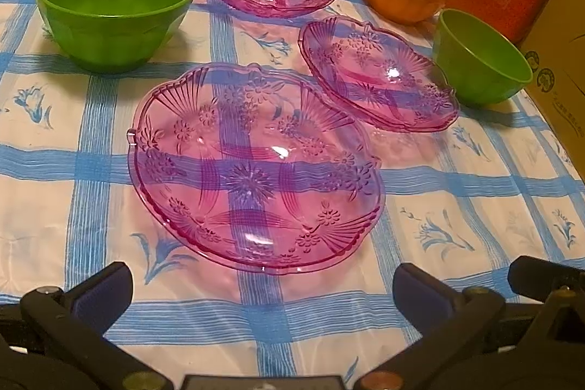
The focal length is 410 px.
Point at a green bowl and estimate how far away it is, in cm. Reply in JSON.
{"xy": [109, 3], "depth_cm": 36.6}
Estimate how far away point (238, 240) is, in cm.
27.0
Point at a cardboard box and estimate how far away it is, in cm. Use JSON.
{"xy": [583, 37], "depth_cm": 45.1}
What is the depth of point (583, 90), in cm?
46.1
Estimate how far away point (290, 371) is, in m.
0.218
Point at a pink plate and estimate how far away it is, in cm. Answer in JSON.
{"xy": [254, 170], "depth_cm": 31.3}
